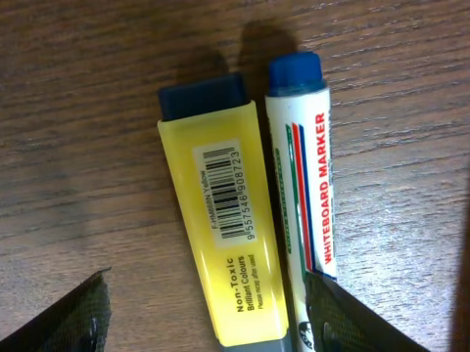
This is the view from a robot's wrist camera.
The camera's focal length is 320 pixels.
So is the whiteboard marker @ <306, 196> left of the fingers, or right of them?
right
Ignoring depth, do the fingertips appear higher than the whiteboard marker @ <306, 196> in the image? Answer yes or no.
No
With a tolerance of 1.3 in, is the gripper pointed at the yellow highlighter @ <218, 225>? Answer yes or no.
Yes
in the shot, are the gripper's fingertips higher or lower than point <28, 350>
Higher
